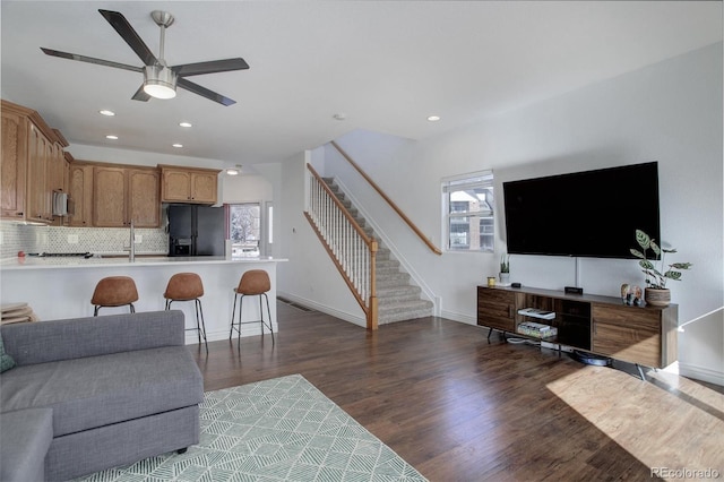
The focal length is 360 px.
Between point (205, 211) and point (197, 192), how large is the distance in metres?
0.34

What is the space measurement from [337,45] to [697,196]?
3232mm

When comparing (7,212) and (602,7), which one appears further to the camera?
(7,212)

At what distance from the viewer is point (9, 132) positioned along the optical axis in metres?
3.36

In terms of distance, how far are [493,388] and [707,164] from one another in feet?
8.41

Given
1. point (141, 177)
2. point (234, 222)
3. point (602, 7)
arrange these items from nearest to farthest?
point (602, 7) < point (141, 177) < point (234, 222)

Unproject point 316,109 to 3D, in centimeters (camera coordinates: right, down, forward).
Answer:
(-53, -153, 422)

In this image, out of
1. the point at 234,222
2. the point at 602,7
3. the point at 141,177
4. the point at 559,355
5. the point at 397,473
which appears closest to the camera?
the point at 397,473

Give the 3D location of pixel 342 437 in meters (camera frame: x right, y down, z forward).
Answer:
(-0.12, 1.19, 2.21)

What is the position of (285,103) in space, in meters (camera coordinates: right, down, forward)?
(-0.85, -1.53, 4.04)

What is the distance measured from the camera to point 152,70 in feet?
7.68

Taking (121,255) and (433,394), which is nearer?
(433,394)

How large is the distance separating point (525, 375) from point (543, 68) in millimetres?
2738

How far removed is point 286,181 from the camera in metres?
7.05

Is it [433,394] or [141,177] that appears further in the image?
[141,177]

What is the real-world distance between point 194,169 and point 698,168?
6617mm

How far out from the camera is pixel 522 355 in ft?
12.1

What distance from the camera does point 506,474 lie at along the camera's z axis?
6.14 ft

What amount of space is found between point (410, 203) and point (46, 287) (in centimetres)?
470

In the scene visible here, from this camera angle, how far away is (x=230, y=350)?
3949 millimetres

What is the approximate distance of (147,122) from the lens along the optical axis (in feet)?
15.2

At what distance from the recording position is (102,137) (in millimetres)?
5348

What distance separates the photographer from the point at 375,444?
213 centimetres
